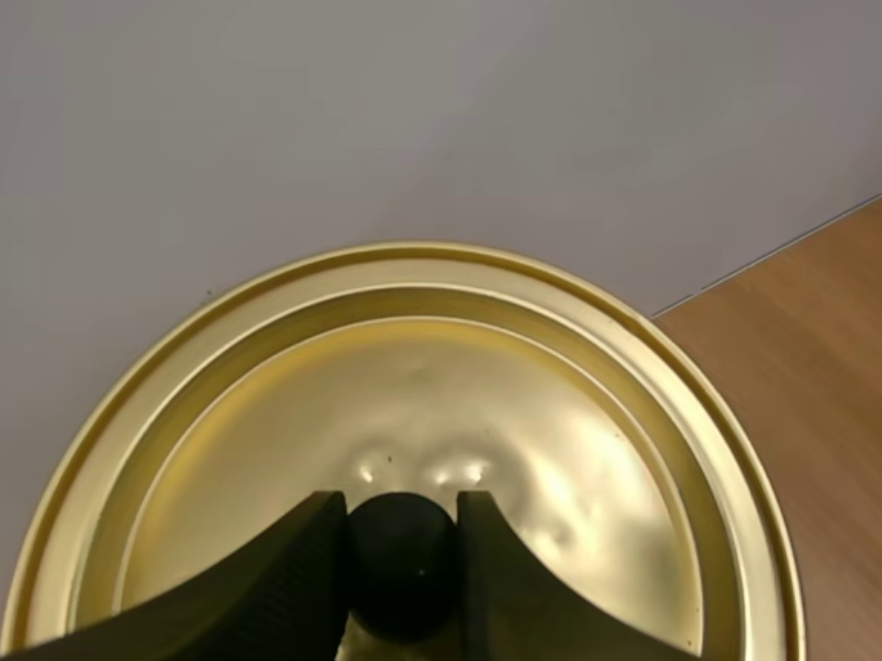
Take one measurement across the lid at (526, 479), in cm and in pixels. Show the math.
True size ~ 15.8 cm
Edge pixels: (81, 431), (777, 507)
Apparent size = sqrt((777 - 81)**2 + (507 - 431)**2) = 700 px
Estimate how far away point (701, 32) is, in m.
0.23
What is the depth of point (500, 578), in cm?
8.2
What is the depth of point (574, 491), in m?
0.15
